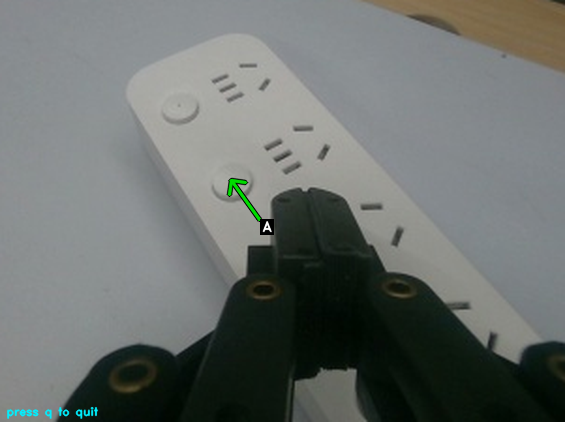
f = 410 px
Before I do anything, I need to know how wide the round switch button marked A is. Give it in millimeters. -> 14 millimetres
